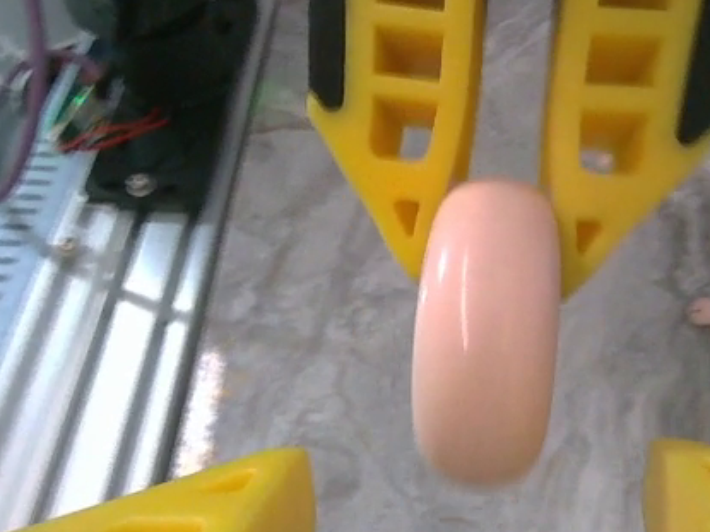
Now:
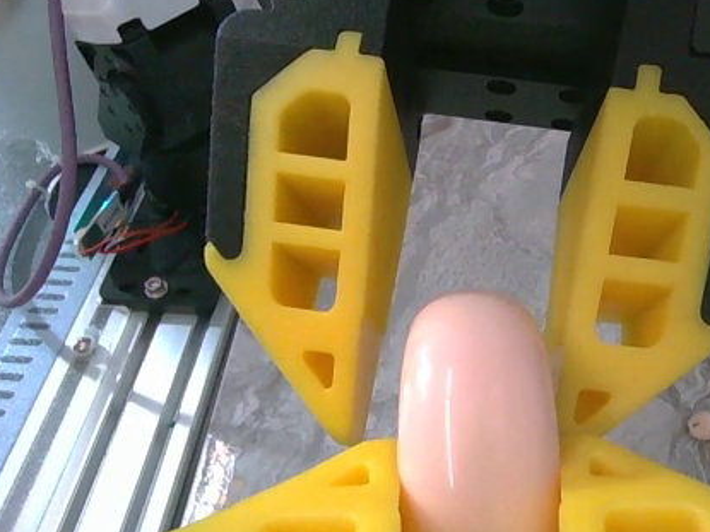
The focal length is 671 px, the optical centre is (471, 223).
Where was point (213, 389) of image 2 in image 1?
[208, 286]
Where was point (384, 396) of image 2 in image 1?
[382, 291]
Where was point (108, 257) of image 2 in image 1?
[89, 154]
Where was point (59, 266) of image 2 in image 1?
[35, 165]
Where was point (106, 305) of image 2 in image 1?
[91, 204]
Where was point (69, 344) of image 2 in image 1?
[53, 244]
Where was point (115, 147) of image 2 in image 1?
[88, 37]
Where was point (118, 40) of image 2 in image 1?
out of view
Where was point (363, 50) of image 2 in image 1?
moved
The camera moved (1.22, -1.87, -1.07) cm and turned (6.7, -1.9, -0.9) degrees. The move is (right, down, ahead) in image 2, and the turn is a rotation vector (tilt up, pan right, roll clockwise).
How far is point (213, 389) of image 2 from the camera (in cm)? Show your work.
Same point in image 1: (208, 286)
Lens distortion: small
Without the rotation = (208, 286) rotated by (-6.7, 1.9, 0.9) degrees = (227, 361)
Shift in y = 361 - 389 = -28 px
Pixels from centre = 361 - 223 = 138 px
Depth = (focal length * move down - pixels from centre * move ahead) / shift = (671 * (-1.87) - 138 * (-1.07)) / (-28) = (-1254.77 - (-147.66)) / (-28) = -1107.11 / (-28) = 39.5 cm
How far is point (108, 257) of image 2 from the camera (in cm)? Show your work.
Same point in image 1: (89, 154)
Lens distortion: small
Without the rotation = (89, 154) rotated by (-6.7, 1.9, 0.9) degrees = (120, 228)
Shift in y = 228 - 257 = -29 px
Pixels from centre = 228 - 223 = 5 px
Depth = (focal length * move down - pixels from centre * move ahead) / shift = (671 * (-1.87) - 5 * (-1.07)) / (-29) = (-1254.77 - (-5.35)) / (-29) = -1249.42 / (-29) = 43.1 cm
